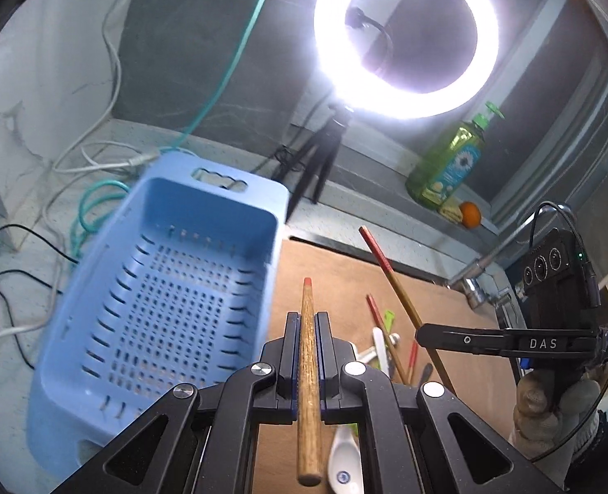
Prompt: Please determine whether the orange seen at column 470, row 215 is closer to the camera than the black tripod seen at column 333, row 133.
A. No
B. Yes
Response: A

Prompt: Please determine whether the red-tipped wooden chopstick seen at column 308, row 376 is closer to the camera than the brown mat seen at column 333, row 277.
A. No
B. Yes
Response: B

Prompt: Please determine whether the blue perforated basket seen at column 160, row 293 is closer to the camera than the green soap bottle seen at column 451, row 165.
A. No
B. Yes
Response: B

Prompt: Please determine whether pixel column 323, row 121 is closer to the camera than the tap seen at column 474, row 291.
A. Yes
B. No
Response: B

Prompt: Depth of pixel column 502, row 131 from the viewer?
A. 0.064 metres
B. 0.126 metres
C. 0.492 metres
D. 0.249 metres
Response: C

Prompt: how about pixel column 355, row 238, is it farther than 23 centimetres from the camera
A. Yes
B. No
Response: A

